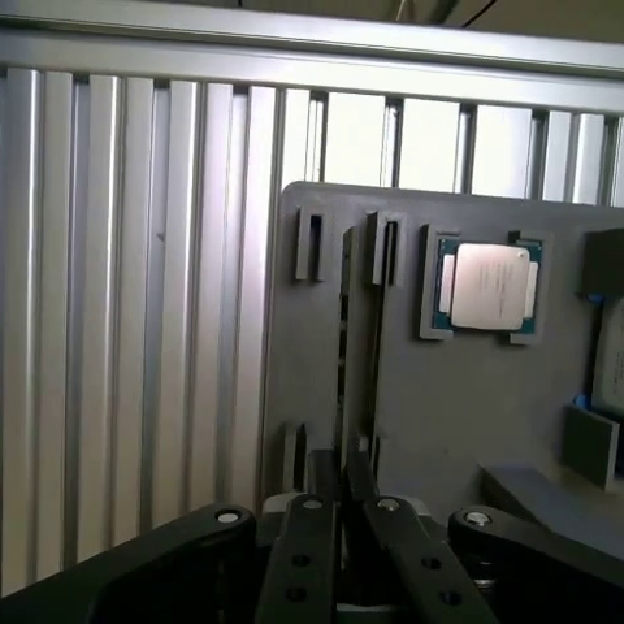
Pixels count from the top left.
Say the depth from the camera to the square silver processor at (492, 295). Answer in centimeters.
Estimated at 25.3 centimeters.

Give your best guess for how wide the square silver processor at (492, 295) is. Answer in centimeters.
Maybe 3.9 centimeters.

